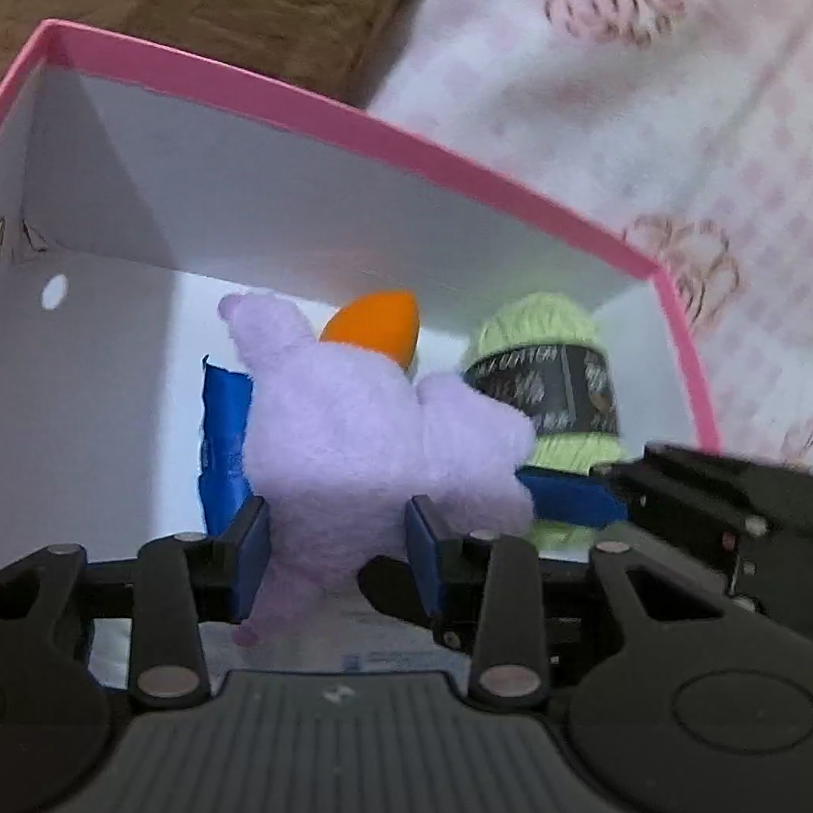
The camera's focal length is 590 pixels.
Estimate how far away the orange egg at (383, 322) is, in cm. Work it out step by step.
Real size ≈ 3.2 cm
Endpoints: (342, 308), (418, 334)
Apparent size = sqrt((418 - 342)^2 + (334 - 308)^2) = 80 px
Depth = focal length * real size / apparent size = 590 * 3.2 / 80 = 23.6 cm
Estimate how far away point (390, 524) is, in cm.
14.6
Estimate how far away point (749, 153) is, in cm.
22.0
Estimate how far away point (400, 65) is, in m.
0.227
